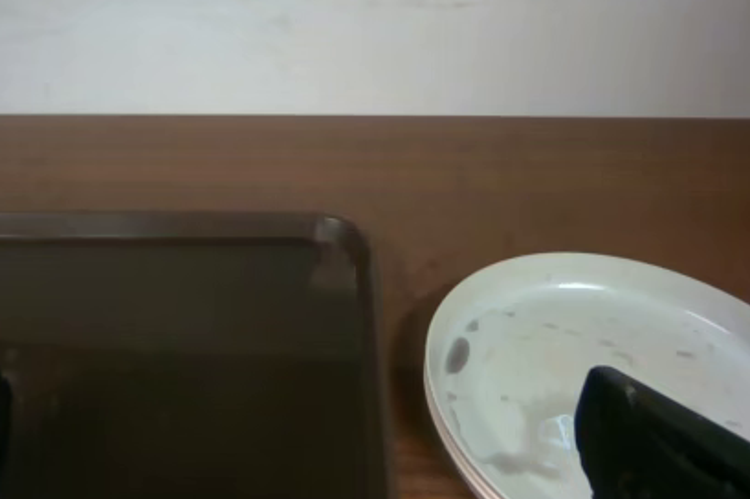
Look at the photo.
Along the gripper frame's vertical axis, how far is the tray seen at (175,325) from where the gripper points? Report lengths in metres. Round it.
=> The gripper's vertical error to the tray seen at (175,325), expressed in its own frame, is 0.16 m down.
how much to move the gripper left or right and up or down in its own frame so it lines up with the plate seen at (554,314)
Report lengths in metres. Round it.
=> Shift 0.15 m to the right and 0.14 m down.
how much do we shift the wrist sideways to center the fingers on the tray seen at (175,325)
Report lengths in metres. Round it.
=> 0.07 m to the left.
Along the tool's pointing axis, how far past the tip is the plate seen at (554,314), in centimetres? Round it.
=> Still 20 cm.
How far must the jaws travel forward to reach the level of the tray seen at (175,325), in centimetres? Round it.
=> Roughly 21 cm.
